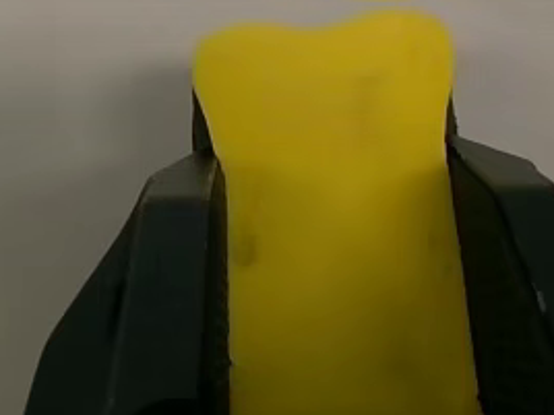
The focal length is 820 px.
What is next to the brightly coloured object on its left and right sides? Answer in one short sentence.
There is a dark jaw next to it on each side.
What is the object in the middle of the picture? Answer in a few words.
A yellow piece with a wavy end
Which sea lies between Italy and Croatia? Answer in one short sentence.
The Adriatic Sea lies between Italy and Croatia.
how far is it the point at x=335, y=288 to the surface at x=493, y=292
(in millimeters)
About 16 mm, straight-line.
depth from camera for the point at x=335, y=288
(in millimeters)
Approximately 86 mm.
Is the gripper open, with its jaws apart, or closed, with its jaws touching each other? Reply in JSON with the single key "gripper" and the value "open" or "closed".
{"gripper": "open"}
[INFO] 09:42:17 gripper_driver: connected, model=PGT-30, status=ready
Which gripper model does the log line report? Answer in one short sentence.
The log line reports the model as PGT-30.
